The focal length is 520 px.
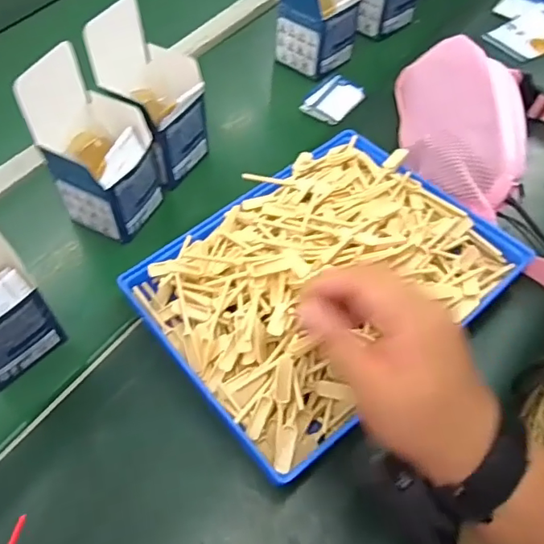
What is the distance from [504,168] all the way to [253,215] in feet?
0.871

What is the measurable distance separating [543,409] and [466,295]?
0.491 m

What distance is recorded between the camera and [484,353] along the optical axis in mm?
530

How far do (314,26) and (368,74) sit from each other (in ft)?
0.563

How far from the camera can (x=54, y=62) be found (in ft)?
1.513

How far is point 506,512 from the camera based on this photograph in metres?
0.363

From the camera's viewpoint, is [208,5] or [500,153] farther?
[208,5]

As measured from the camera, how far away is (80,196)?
0.515 metres

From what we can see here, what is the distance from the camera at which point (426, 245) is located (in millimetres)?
507

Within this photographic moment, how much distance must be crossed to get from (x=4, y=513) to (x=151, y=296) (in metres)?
0.219

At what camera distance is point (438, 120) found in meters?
0.615

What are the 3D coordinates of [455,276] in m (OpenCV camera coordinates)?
(0.164, 0.002, 0.501)

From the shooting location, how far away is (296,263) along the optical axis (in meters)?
0.451

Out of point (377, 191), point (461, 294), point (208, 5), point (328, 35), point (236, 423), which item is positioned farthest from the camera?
point (208, 5)

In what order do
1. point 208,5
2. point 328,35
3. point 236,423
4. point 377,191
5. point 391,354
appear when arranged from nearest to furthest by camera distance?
point 391,354 < point 236,423 < point 377,191 < point 328,35 < point 208,5

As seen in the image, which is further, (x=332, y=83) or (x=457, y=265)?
(x=332, y=83)

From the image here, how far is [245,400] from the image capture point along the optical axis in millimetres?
425

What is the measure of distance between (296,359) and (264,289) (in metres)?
0.064

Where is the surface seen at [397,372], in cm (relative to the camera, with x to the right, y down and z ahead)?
(6.6, 5.4, 29.8)

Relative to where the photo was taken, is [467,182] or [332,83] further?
[332,83]

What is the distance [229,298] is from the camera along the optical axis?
459mm

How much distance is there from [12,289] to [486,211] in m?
0.456

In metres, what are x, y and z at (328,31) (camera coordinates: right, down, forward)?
(0.071, -0.314, 0.672)
